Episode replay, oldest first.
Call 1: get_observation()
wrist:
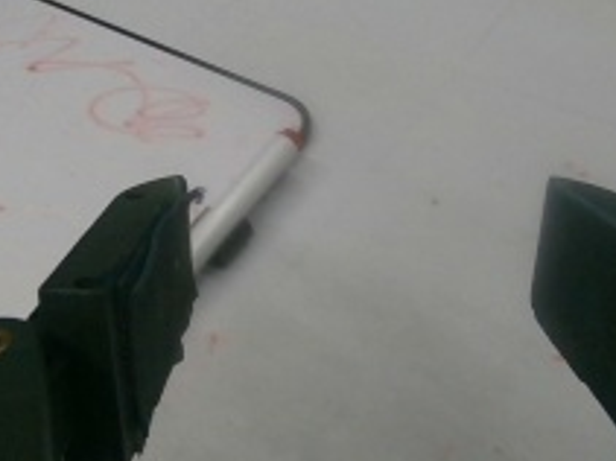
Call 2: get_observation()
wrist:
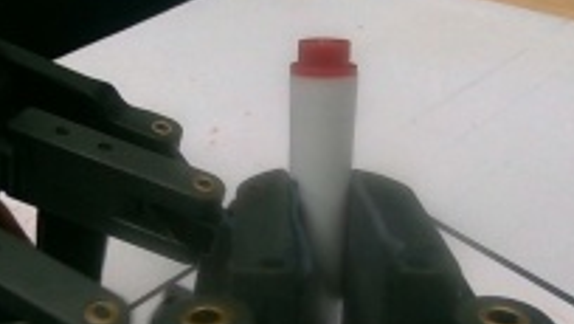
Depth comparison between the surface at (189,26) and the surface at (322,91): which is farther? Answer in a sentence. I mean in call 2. My answer is the surface at (189,26).
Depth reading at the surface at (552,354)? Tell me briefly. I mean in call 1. Approximately 0.184 meters.
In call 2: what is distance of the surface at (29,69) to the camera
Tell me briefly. Approximately 0.145 meters.
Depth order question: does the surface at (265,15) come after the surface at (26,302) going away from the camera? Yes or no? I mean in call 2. yes
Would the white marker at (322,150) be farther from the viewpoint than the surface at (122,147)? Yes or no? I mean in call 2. no
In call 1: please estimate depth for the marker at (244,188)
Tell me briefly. About 0.225 meters from the camera.
